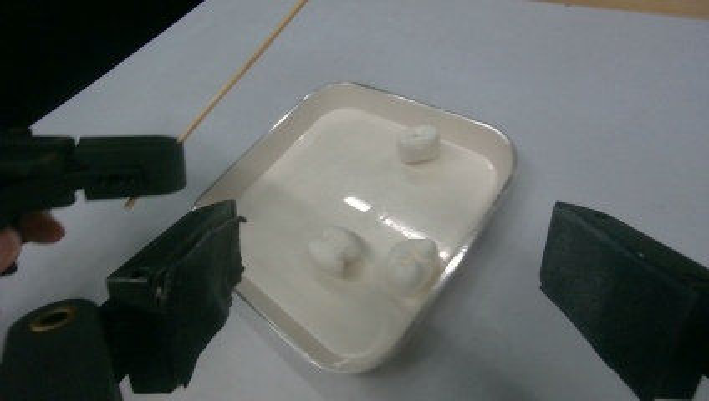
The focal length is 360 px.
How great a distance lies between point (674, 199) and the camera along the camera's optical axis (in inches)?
6.66

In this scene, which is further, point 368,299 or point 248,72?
point 248,72

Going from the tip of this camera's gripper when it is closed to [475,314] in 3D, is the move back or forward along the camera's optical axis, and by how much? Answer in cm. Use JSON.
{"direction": "forward", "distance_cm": 5.0}

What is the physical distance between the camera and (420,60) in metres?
0.276

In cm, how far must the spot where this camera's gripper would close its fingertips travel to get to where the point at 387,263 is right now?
6.7

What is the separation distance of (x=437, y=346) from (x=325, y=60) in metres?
0.244

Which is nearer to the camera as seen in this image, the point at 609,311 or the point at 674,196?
the point at 609,311

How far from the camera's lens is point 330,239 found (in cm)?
18.2

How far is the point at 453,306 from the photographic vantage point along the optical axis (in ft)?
0.550

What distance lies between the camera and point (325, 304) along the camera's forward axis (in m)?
0.182

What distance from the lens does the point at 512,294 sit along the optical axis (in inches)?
6.45

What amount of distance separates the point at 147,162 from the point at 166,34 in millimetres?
354

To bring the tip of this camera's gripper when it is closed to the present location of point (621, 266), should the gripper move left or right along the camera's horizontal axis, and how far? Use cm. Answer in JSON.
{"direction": "right", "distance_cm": 4.2}

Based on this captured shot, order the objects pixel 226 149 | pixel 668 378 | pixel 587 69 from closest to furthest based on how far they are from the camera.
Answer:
1. pixel 668 378
2. pixel 587 69
3. pixel 226 149

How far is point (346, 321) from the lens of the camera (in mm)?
174

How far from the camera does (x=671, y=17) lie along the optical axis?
0.237 metres

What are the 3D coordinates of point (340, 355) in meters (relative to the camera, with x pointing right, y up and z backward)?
(-0.006, -0.071, -0.166)

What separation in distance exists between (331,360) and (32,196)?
13.7 cm

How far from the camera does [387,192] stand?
0.693 ft

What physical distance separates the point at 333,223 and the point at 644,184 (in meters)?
0.159

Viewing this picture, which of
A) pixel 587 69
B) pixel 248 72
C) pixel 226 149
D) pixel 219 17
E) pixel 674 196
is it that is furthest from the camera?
pixel 219 17

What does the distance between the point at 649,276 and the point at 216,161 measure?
0.261 meters

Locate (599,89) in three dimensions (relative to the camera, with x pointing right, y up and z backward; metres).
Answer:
(0.148, 0.067, -0.217)

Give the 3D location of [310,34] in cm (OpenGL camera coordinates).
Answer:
(-4.1, 15.6, -34.1)

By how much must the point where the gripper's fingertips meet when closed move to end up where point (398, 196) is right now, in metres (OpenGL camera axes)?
(0.017, 0.009, -0.095)

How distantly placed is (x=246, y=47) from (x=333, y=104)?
15.6 cm

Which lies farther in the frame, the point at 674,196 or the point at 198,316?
the point at 674,196
